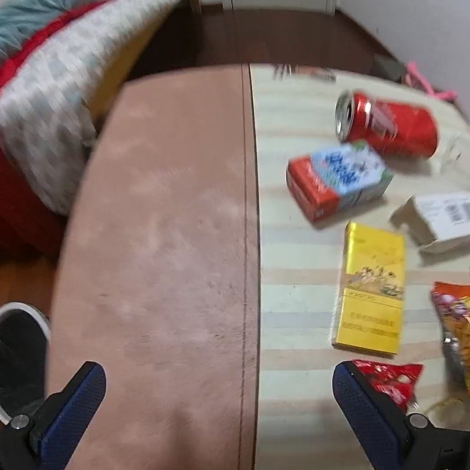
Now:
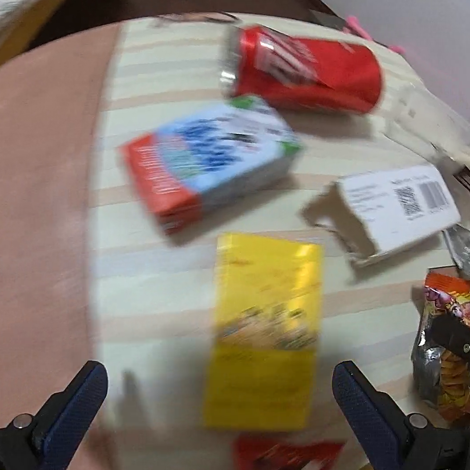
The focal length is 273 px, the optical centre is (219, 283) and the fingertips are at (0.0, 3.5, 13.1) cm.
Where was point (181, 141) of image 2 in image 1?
[327, 163]
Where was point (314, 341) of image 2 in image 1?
[401, 294]
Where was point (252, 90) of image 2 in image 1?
[358, 136]
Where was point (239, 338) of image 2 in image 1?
[358, 284]
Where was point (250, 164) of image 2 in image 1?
[365, 183]
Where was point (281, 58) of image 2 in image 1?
[376, 117]
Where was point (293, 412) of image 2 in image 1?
[390, 339]
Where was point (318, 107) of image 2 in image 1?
[398, 152]
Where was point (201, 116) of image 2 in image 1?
[336, 150]
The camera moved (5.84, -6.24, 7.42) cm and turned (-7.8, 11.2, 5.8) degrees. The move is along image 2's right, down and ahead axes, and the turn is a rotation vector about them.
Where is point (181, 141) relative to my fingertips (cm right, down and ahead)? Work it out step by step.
In image 1: (327, 163)
Lens distortion: too large to triangulate
Depth ≈ 12.5 cm
Right of the camera ≈ -1.9 cm
Down from the camera ≈ -7.2 cm
From the fingertips = (right, down, depth) - fingertips = (-1.9, -7.2, 12.5) - (0.0, 3.5, 13.1) = (-1.9, -10.7, -0.6) cm
If I closed now, would that point be between the fingertips? no
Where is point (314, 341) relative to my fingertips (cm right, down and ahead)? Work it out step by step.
In image 1: (401, 294)
Lens distortion: significant, but it mostly cancels in the depth
Corrected for the turn = (401, 294) rotated by (7.8, -11.2, -5.8) degrees = (331, 243)
Parallax in y = 243 - 341 = -98 px
Pixels from centre = 243 - 283 = -40 px
Depth = (focal length × move down - pixels from centre × move ahead) / parallax = (273 × (-6.24) - (-40) × 7.42) / (-98) = (-1703.52 - (-296.8)) / (-98) = -1406.72 / (-98) = 14.4 cm
Right of the camera ≈ 5.3 cm
Down from the camera ≈ 3.2 cm
From the fingertips = (right, down, depth) - fingertips = (5.3, 3.2, 14.4) - (0.0, 3.5, 13.1) = (5.3, -0.3, 1.3) cm
If I closed now, would that point be between the fingertips? no
